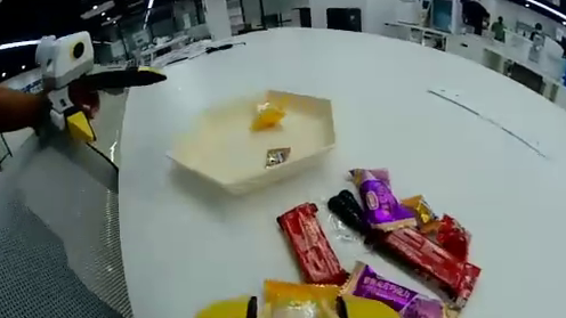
Would the purple packet at (x=379, y=200) have to shift right in the image to move horizontally toward the orange-wrapped sweet? no
In image coordinates where y increases downward, which object has the bigger y value: the orange-wrapped sweet or the red bar? the red bar
Sweeping your eyes left to right across the picture, which one do you see second, the orange-wrapped sweet or the purple packet at (x=379, y=200)? the purple packet
